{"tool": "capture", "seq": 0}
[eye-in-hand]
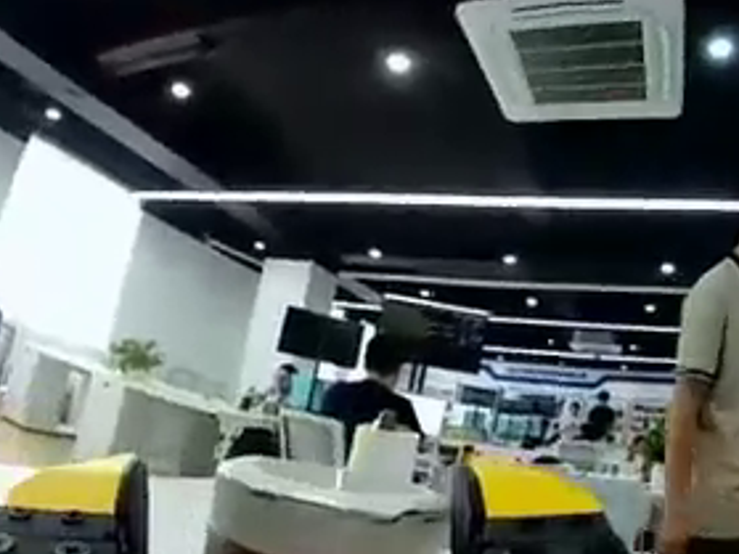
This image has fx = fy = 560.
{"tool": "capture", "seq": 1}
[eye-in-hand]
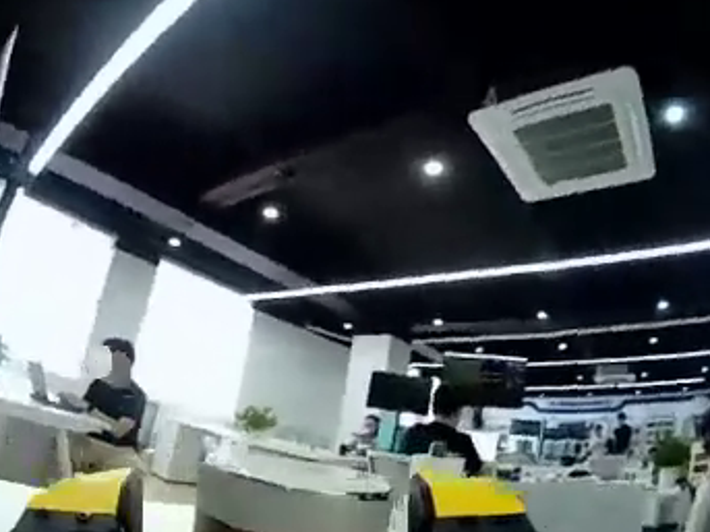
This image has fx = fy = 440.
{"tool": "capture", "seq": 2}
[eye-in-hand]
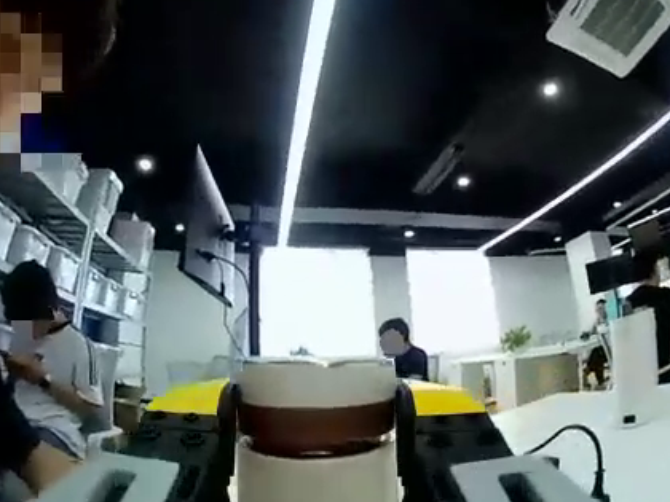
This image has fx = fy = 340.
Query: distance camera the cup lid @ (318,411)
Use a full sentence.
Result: The camera is separated from the cup lid @ (318,411) by 0.09 m.
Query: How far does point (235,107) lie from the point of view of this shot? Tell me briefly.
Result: Point (235,107) has a depth from the camera of 2.53 m.
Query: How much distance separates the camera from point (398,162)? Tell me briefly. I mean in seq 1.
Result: By my estimate, point (398,162) is 3.14 m from the camera.
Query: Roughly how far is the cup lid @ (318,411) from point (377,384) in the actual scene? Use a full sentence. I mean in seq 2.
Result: Going straight from the cup lid @ (318,411) to point (377,384) covers 0.02 m.
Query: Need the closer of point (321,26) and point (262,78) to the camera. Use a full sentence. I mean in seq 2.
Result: Checking point (321,26) against point (262,78), the one with less depth is point (321,26).
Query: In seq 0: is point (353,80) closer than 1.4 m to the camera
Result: no
